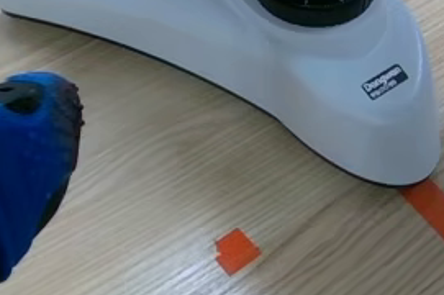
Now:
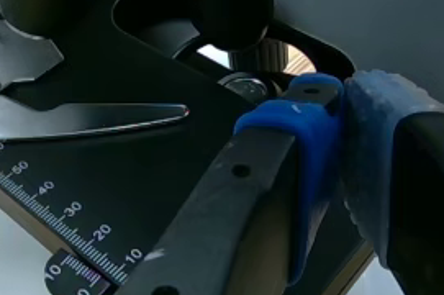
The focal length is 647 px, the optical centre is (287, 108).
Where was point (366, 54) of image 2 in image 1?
out of view
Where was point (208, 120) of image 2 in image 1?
out of view
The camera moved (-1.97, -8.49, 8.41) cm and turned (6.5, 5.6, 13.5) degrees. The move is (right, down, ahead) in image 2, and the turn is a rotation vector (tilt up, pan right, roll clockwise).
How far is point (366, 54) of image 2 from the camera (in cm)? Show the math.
Same point in image 1: out of view, so can't triangulate
Estimated depth ≈ 17.2 cm
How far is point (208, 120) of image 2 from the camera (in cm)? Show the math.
Same point in image 1: out of view, so can't triangulate
Estimated depth ≈ 15.7 cm
